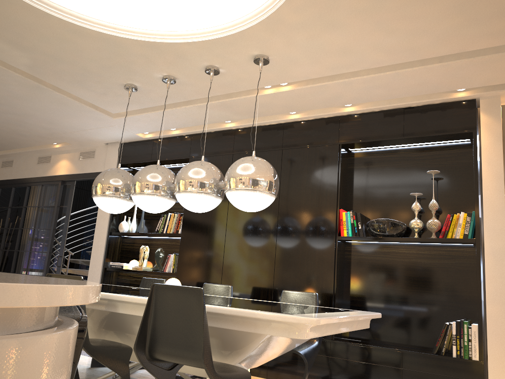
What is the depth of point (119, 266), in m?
5.64
